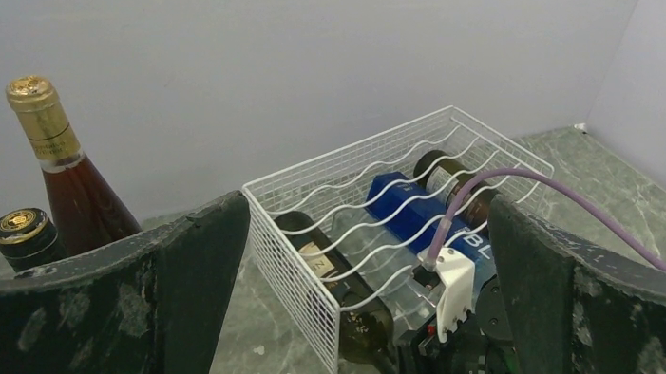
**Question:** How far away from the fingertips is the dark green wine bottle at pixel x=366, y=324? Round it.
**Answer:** 0.34 meters

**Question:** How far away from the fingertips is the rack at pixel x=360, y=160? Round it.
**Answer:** 0.44 meters

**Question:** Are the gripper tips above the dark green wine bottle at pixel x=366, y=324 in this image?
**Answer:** yes

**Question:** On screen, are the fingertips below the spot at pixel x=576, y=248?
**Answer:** no

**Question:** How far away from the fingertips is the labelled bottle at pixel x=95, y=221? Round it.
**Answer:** 0.33 meters

